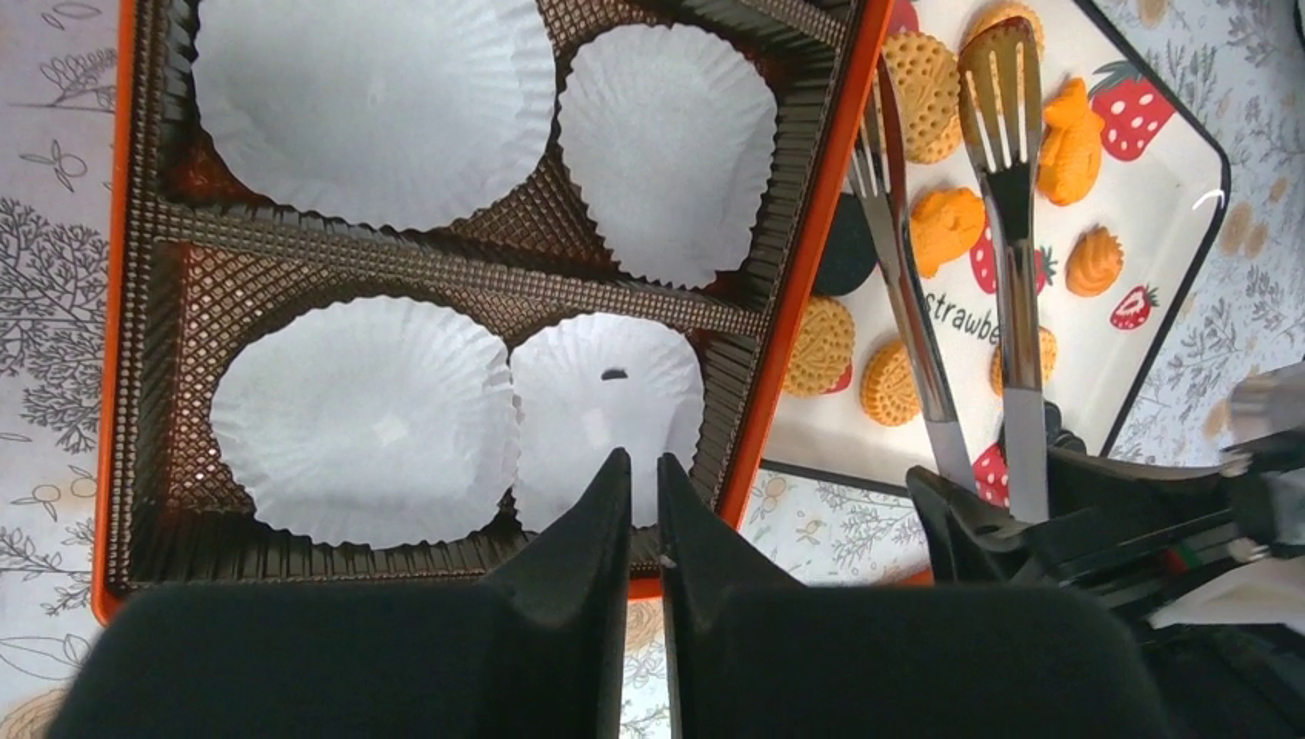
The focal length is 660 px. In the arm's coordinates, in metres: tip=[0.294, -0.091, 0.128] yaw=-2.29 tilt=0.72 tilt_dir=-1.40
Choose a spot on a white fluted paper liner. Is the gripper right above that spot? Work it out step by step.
White fluted paper liner: at (365, 408)
Going straight down, the gripper lands at: (504, 342)
Offset right in the picture ≈ -0.048 m
Offset up in the picture ≈ -0.019 m
Picture right, in the arm's axes = (cos(yaw), sin(yaw)) = (cos(-2.29), sin(-2.29)) = (-0.659, -0.752)
Picture up, in the arm's axes = (-sin(yaw), cos(yaw)) = (0.752, -0.659)
Move = offset right × picture right + offset up × picture up = -0.048 × (-0.659, -0.752) + (-0.019) × (0.752, -0.659) = (0.017, 0.049) m
Goal = tip + move = (0.294, -0.091) + (0.017, 0.049) = (0.311, -0.042) m
Distance to move = √(0.017² + 0.049²) = 0.052 m
Lined up (within 0.02 m)? 0.052 ≥ 0.02, so no
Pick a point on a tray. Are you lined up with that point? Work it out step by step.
Tray: at (1158, 199)
Going straight down, the gripper lands at: (504, 342)
Offset right in the picture ≈ 0.429 m
Offset up in the picture ≈ 0.037 m
Picture right, in the arm's axes = (cos(yaw), sin(yaw)) = (cos(-2.29), sin(-2.29)) = (-0.659, -0.752)
Picture up, in the arm's axes = (-sin(yaw), cos(yaw)) = (0.752, -0.659)
Move = offset right × picture right + offset up × picture up = 0.429 × (-0.659, -0.752) + 0.037 × (0.752, -0.659) = (-0.255, -0.347) m
Goal = tip + move = (0.294, -0.091) + (-0.255, -0.347) = (0.039, -0.438) m
Distance to move = √((-0.255)² + (-0.347)²) = 0.431 m
Lined up (within 0.02 m)? 0.431 ≥ 0.02, so no
